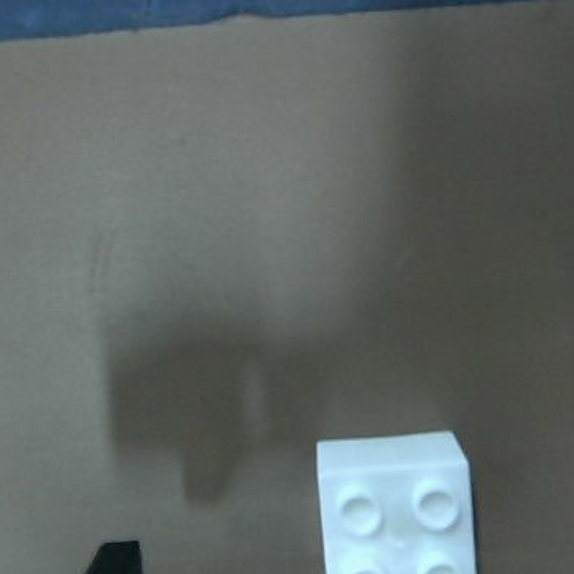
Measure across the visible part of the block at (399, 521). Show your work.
True span ≈ 3.2 cm
Opposite edges: (323, 528), (472, 516)
Span in the image = √((472 − 323)² + (528 − 516)²) = 149 px
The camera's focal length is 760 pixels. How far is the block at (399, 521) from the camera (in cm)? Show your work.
Distance = focal length × true span / span in the image = 760 × 3.2 / 149 = 16.3 cm
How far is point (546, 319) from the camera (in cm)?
17.6
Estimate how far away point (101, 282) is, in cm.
17.6
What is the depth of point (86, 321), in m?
0.177
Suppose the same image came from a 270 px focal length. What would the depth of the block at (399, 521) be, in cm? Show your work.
Distance = focal length × true span / span in the image = 270 × 3.2 / 149 = 5.8 cm
